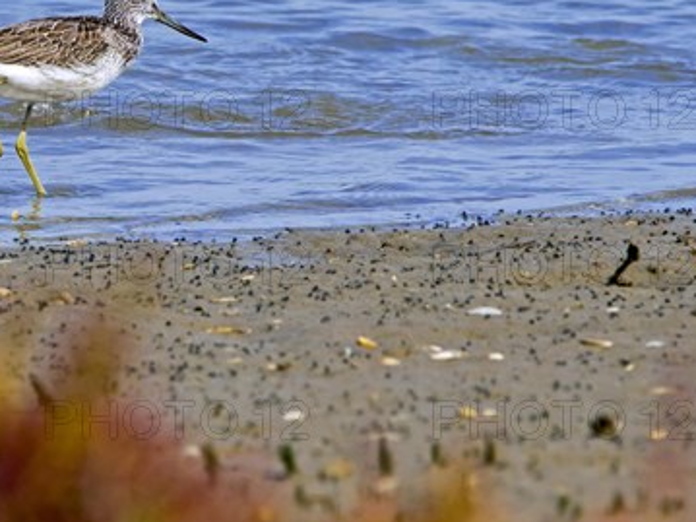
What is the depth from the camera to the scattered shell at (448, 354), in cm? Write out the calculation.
Edge pixels: (429, 353), (462, 356)
Real size across the line of sight ≈ 10.8 cm
Size in the image = √((462 - 429)² + (356 - 353)²) = 33 px
Focal length ≈ 4230 px
Depth = focal length · real size / size in the image = 4230 · 10.8 / 33 = 1384.4 cm
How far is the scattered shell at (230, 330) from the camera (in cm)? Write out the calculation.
Edge pixels: (207, 330), (248, 331)
Real size across the line of sight ≈ 13.9 cm
Size in the image = √((248 - 207)² + (331 - 330)²) = 41 px
Depth = focal length · real size / size in the image = 4230 · 13.9 / 41 = 1434.1 cm
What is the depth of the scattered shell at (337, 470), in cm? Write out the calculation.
Edge pixels: (321, 470), (353, 470)
Real size across the line of sight ≈ 8.4 cm
Size in the image = 353 - 321 = 32 px
Depth = focal length · real size / size in the image = 4230 · 8.4 / 32 = 1110.4 cm
